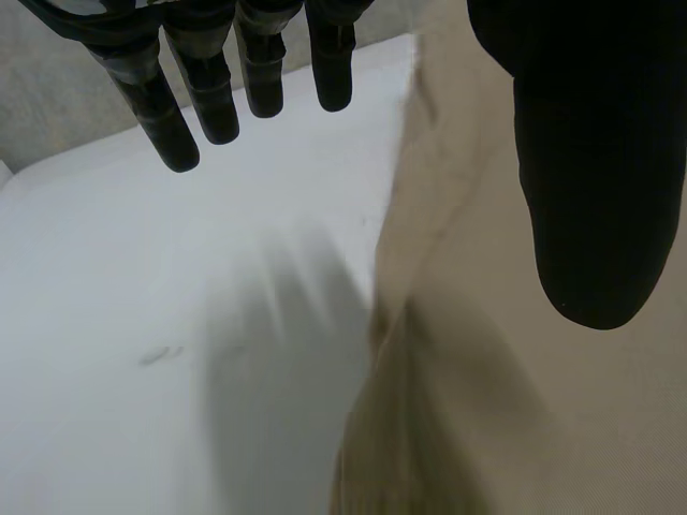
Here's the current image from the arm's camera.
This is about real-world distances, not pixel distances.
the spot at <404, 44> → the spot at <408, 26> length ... 8.1 centimetres.
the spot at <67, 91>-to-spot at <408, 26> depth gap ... 10.3 centimetres.
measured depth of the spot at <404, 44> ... 68.6 centimetres.
